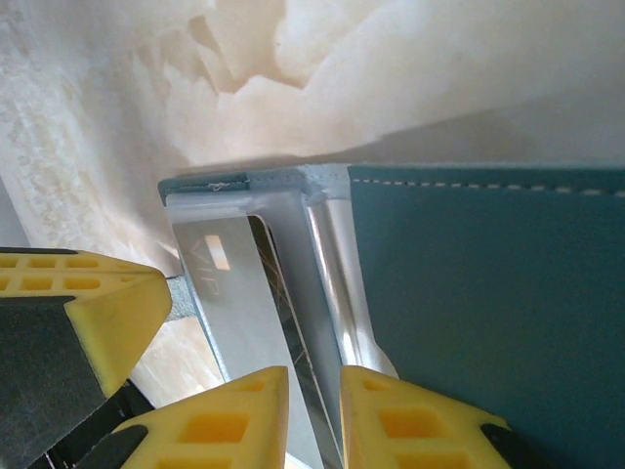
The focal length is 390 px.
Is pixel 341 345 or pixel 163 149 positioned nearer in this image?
pixel 341 345

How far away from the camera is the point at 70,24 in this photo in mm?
162

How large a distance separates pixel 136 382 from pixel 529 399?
36.7cm

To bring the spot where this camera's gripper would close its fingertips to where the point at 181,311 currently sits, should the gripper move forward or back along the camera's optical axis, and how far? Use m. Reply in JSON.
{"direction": "forward", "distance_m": 0.068}

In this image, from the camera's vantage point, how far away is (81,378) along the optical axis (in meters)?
0.114

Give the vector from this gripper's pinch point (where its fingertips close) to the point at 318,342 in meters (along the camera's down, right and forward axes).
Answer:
(-0.007, 0.001, 0.011)

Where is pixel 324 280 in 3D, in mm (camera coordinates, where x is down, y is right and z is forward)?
(11, 3, 99)

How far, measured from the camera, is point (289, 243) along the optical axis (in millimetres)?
98

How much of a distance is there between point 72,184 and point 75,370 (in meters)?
0.184

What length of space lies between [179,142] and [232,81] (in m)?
0.042

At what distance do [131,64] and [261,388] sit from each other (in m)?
0.125

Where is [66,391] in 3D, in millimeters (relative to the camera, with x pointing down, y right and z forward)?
(45, -73, 113)

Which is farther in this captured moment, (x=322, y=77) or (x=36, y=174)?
(x=36, y=174)

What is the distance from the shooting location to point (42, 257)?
135mm

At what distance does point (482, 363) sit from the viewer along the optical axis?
0.069 m

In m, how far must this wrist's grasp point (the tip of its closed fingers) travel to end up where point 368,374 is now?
0.017

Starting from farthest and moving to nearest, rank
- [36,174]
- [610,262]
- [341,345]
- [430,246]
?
[36,174] → [341,345] → [430,246] → [610,262]

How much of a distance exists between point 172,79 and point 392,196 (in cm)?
9.0

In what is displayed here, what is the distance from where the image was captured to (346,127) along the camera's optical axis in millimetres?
83

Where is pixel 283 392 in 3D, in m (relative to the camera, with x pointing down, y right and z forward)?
(0.034, -0.006, 0.084)

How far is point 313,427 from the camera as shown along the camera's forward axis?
0.115 metres

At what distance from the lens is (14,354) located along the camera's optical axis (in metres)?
0.103

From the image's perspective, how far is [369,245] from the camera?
0.272 ft

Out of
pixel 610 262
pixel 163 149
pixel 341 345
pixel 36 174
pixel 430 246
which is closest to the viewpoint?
pixel 610 262

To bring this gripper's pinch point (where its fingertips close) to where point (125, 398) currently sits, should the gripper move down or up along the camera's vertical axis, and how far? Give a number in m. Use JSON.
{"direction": "down", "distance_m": 0.121}

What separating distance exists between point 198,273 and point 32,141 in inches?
9.93

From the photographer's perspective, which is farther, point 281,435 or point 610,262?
point 281,435
